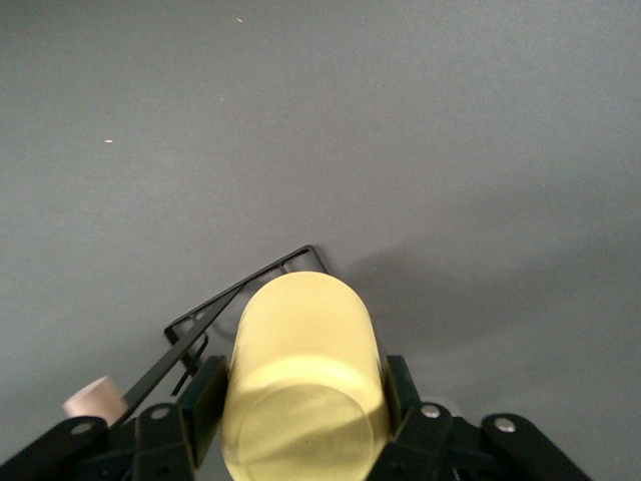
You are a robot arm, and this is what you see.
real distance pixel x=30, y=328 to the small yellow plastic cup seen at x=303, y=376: 29.9 centimeters
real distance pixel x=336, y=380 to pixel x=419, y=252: 18.6 centimeters
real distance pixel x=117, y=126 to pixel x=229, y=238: 11.8 centimeters
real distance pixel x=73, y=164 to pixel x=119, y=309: 11.6 centimeters
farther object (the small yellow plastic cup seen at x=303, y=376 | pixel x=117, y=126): Pixel x=117, y=126
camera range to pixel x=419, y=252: 29.2 centimeters
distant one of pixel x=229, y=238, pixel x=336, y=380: Pixel x=229, y=238
